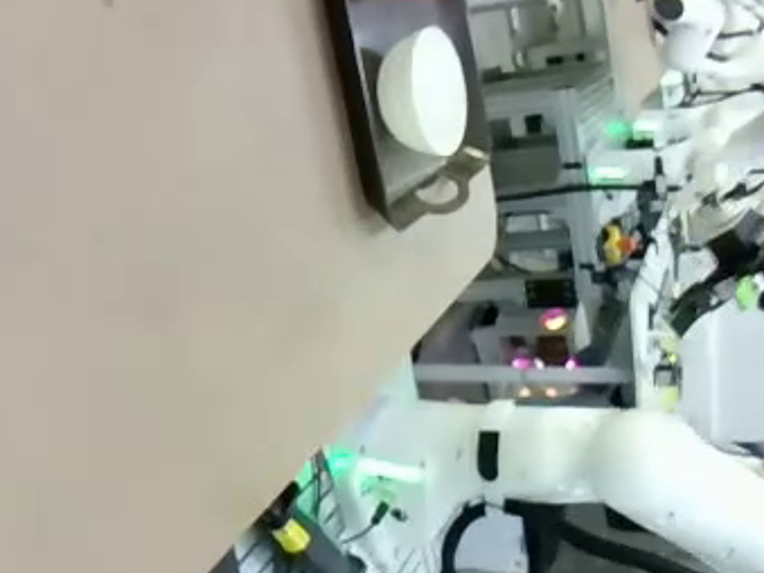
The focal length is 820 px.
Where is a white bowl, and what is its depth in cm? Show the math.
Position in the image: (418, 82)
Edges: (421, 30), (421, 152)
Size in the image = 152 - 30 = 122 px
Real size ≈ 10.7 cm
Depth = focal length × real size / size in the image = 820 × 10.7 / 122 = 71.9 cm
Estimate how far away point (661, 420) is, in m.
0.835
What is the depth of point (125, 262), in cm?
44.4
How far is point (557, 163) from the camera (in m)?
2.341
